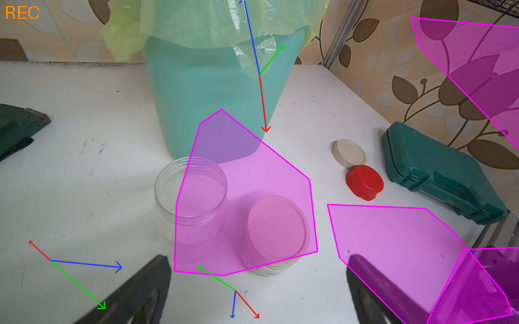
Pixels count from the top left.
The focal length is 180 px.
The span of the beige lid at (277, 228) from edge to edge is three inches.
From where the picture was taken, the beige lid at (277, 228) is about nine inches away.
